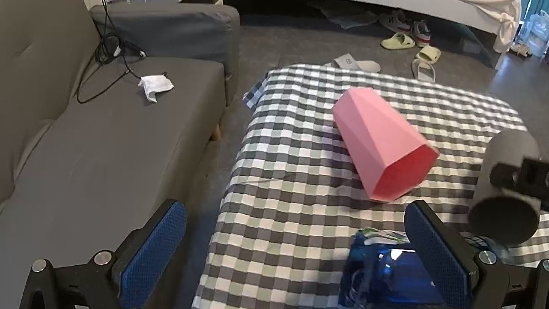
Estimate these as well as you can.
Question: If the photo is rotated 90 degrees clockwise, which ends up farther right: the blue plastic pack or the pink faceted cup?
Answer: The pink faceted cup

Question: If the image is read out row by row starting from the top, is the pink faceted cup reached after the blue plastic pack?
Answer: No

